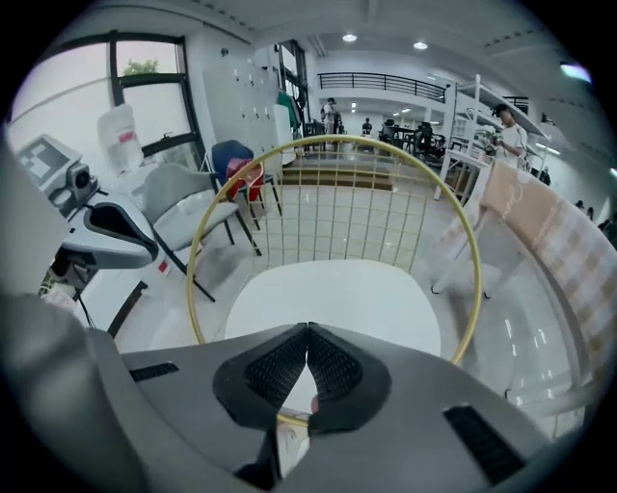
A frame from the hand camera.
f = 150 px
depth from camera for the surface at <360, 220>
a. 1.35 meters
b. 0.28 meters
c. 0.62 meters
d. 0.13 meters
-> a.
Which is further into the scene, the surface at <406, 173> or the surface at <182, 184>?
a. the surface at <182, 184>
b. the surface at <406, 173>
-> b.
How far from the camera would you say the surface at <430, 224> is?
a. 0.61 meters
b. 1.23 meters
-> b.
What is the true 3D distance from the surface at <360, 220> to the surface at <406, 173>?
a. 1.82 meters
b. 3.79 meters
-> a.
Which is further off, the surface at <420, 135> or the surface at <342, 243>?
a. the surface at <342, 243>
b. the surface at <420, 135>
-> b.
